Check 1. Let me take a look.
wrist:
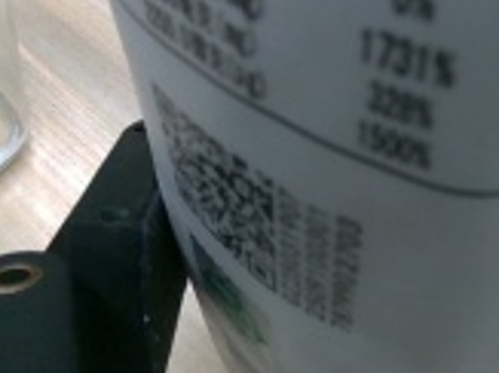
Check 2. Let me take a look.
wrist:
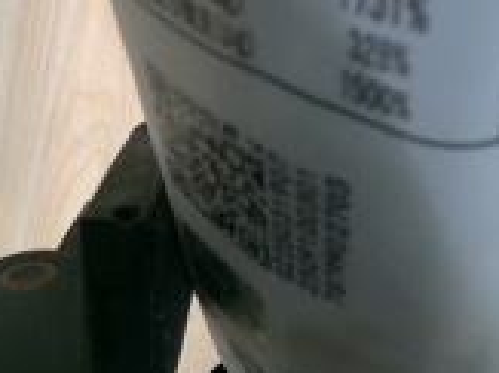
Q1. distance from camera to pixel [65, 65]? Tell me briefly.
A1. The depth is 0.235 m.

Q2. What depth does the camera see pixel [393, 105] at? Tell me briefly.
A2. The depth is 0.051 m.

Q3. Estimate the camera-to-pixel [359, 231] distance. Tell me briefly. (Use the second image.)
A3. 0.062 m from the camera.

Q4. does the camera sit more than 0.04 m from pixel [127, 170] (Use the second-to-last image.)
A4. Yes.

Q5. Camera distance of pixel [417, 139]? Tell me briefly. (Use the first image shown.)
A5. Roughly 0.046 m.

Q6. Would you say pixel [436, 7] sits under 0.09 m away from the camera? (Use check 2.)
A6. Yes.

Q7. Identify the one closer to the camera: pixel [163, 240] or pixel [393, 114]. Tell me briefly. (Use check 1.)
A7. The closer one is pixel [393, 114].

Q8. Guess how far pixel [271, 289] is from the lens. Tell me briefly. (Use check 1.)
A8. Roughly 0.068 m from the viewpoint.

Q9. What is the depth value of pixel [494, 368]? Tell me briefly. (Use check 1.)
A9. Around 0.065 m.

